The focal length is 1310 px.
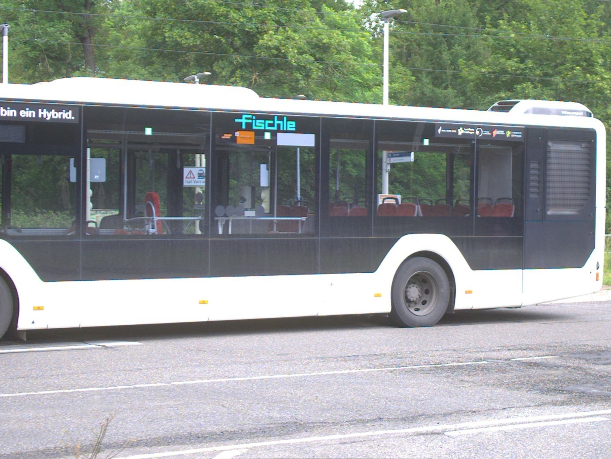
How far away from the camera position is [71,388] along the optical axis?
37.1 feet

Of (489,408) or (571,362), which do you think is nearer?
(489,408)

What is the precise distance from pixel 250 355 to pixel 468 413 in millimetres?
4262

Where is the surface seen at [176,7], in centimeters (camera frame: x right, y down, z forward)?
(-425, -728, 4325)

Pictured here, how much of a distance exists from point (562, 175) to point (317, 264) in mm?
4293

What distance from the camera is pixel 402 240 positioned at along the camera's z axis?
16783 mm

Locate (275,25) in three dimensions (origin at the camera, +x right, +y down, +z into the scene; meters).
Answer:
(-0.96, -6.63, 42.78)

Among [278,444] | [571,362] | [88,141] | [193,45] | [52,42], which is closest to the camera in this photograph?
[278,444]

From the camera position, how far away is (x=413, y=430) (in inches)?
359

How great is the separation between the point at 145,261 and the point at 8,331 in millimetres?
1743

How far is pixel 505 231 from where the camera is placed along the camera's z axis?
1770 centimetres

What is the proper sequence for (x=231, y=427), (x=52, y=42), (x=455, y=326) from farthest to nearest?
1. (x=52, y=42)
2. (x=455, y=326)
3. (x=231, y=427)

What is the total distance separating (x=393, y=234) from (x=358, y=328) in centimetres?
141

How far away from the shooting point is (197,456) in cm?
810

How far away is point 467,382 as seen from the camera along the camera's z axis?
1196 centimetres

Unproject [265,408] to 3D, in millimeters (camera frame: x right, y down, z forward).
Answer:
(-309, 1377, 10159)

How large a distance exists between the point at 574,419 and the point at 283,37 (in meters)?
33.3

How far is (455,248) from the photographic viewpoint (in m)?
17.2

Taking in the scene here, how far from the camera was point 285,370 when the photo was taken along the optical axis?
41.6 ft

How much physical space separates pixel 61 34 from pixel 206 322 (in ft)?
164

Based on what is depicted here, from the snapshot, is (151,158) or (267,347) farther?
(151,158)

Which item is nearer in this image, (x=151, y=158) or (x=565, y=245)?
(x=151, y=158)

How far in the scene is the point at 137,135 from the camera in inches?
594
